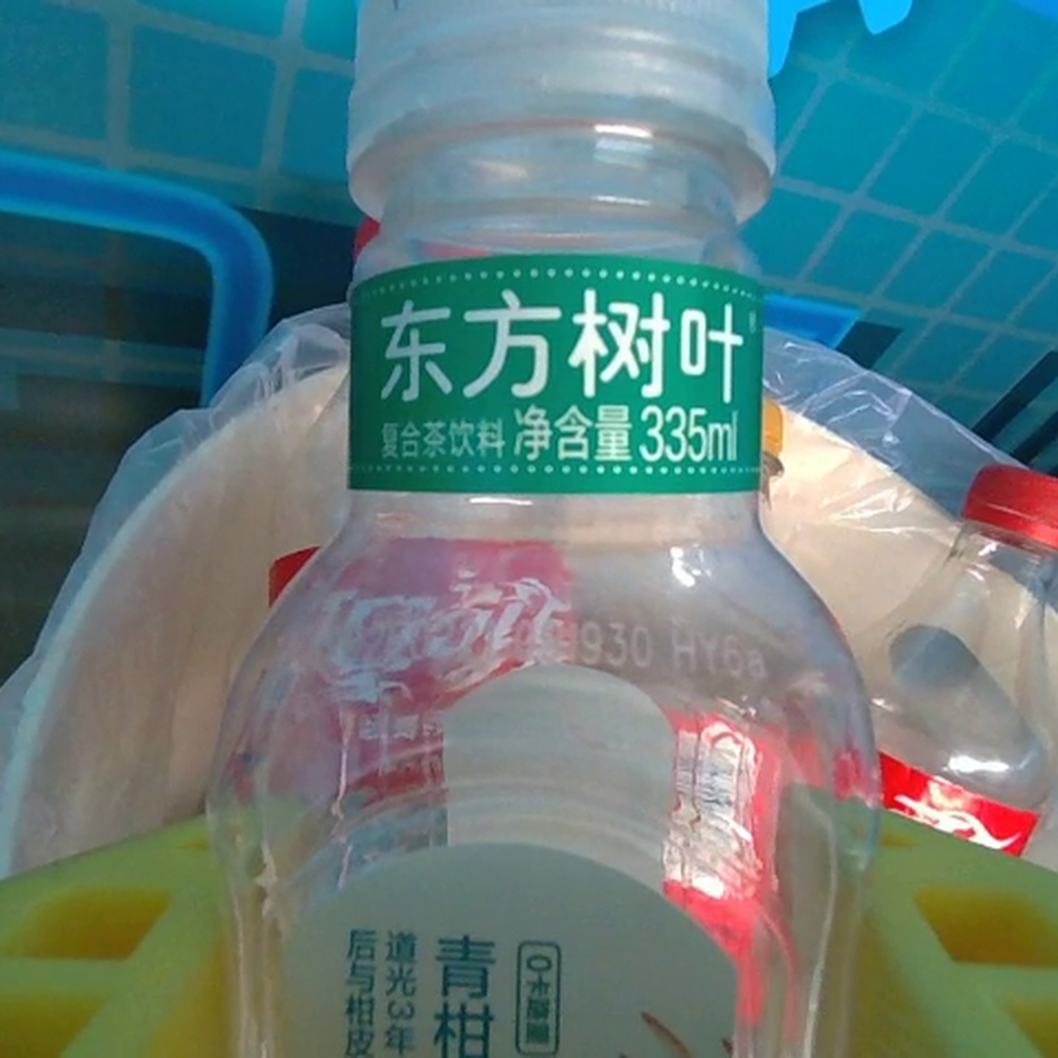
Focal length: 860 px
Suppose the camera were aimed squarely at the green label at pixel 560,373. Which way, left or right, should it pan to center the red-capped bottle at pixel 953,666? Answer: Right.
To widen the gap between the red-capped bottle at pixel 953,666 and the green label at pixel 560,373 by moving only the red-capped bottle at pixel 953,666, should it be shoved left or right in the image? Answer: Right.
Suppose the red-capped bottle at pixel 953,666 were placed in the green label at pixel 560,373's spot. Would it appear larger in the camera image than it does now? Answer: Yes.
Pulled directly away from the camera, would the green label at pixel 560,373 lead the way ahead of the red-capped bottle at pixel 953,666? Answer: No.
